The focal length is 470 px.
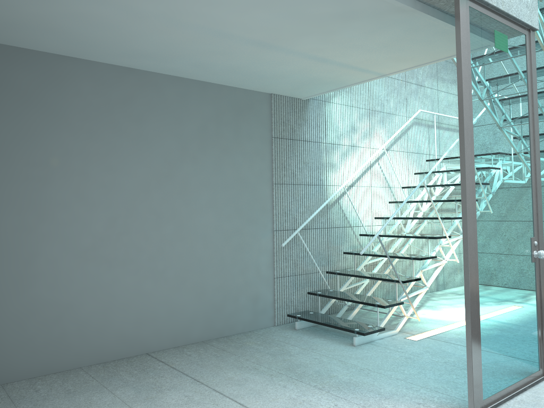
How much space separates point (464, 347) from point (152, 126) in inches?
107

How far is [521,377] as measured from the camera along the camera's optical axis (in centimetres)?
255

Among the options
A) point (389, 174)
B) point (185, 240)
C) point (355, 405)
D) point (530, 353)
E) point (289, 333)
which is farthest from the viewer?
point (389, 174)

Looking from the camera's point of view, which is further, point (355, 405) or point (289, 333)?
point (289, 333)

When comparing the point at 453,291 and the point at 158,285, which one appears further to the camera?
the point at 453,291

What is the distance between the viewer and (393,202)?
15.9 ft

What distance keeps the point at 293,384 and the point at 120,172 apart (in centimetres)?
178

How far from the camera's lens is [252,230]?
12.8 ft

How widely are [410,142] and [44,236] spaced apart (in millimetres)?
3944

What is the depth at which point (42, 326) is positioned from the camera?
9.45 ft

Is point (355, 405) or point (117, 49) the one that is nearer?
point (355, 405)

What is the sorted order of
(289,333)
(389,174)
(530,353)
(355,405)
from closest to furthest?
(355,405) < (530,353) < (289,333) < (389,174)

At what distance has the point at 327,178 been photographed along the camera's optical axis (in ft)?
14.7

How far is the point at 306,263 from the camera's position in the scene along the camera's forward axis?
426 cm

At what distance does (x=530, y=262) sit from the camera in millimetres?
2683

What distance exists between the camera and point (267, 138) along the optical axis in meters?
4.06

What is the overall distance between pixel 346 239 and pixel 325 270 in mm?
400

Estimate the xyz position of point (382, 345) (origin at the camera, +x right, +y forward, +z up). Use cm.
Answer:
(79, 339, -114)

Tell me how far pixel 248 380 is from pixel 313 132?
239cm

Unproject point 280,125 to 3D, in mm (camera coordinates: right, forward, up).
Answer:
(72, 4139, 550)

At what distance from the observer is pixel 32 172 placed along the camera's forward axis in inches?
113

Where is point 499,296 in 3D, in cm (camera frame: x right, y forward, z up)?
(118, 244, -56)

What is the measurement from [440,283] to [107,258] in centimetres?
401
